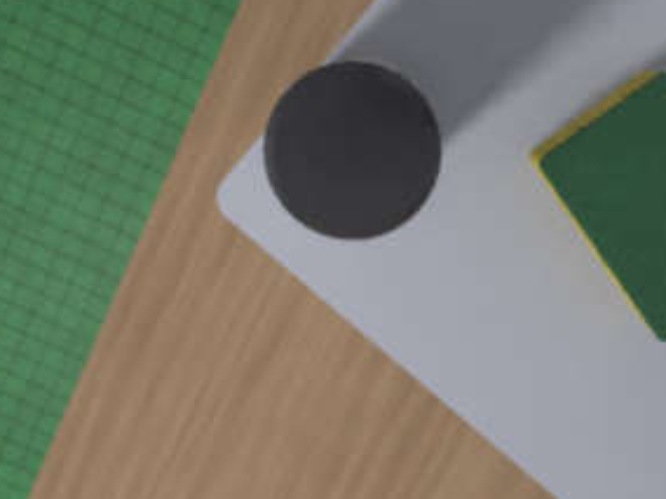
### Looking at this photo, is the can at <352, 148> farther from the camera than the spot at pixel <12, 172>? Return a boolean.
False

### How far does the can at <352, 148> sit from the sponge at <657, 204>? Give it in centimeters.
16.2 cm

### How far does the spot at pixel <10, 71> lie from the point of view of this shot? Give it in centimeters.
141.4 cm

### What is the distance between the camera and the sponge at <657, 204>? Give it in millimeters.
426 mm

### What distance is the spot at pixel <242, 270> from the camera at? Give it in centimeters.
48.5 cm

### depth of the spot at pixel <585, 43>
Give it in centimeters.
45.1 cm

